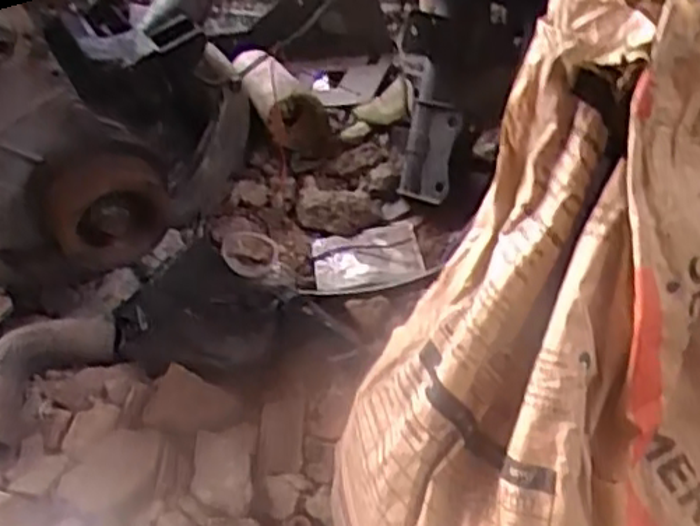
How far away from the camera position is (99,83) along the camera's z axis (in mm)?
881

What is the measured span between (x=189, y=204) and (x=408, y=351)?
1.837 ft

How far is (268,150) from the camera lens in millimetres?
1180

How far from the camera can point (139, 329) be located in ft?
3.125

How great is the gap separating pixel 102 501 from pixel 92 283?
0.332m

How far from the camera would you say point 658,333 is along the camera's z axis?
0.450 meters

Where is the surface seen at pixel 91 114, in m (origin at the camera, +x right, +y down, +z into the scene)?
(-0.257, -0.148, 0.822)

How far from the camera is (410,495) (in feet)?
1.673

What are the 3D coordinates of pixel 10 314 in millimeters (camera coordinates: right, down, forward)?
(-413, 62, 1009)

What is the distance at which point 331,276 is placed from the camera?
993mm

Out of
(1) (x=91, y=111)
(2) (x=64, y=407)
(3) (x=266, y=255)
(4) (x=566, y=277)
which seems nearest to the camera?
(4) (x=566, y=277)

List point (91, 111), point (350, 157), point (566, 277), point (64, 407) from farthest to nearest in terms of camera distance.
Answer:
point (350, 157) → point (64, 407) → point (91, 111) → point (566, 277)

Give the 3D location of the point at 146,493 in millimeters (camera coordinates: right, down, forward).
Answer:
(-207, 233, 837)

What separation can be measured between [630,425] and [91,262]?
24.54 inches

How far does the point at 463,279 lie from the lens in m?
0.554

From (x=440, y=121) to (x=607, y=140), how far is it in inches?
21.70

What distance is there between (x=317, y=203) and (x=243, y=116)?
17.8 centimetres

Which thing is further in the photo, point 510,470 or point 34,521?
point 34,521

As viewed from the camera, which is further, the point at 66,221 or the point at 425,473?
the point at 66,221

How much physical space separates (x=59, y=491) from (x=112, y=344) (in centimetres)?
18.2

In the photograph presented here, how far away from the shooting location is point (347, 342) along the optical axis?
37.45 inches

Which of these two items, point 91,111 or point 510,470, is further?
point 91,111

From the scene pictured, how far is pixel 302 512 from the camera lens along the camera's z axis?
78.9 cm
